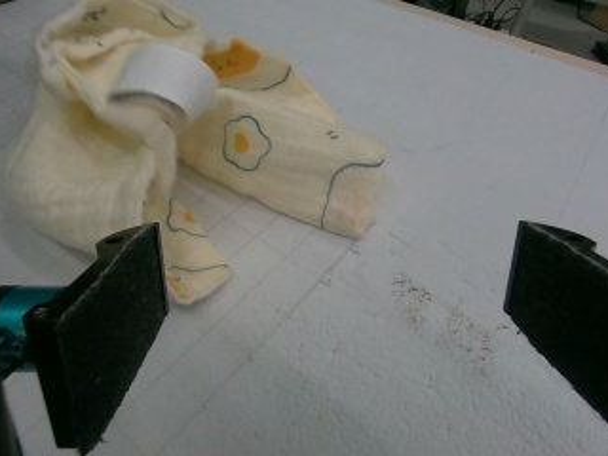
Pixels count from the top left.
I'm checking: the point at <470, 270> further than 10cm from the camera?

yes

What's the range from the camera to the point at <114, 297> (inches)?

3.0in

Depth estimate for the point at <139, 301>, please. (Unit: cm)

8.6cm

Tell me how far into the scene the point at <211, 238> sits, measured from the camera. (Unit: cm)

19.9cm

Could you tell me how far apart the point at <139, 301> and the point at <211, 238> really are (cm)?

11.4cm

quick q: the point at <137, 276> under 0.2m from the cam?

yes

